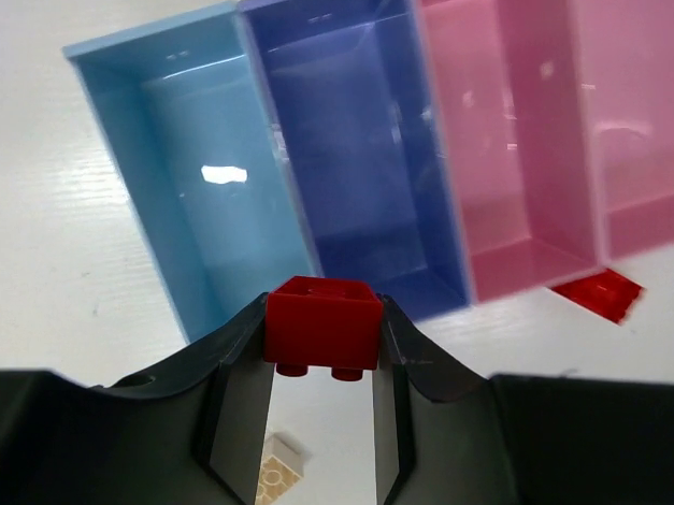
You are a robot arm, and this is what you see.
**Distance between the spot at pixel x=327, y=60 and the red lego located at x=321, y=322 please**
approx 0.189 meters

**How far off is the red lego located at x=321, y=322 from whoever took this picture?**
Somewhere near 0.115 meters.

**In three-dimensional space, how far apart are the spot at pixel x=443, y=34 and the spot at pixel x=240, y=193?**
0.156 meters

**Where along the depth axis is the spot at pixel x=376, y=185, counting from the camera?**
0.271 meters, roughly.

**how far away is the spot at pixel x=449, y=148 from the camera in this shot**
It's 0.270 meters away.

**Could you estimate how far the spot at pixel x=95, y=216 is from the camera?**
The depth is 0.262 meters.

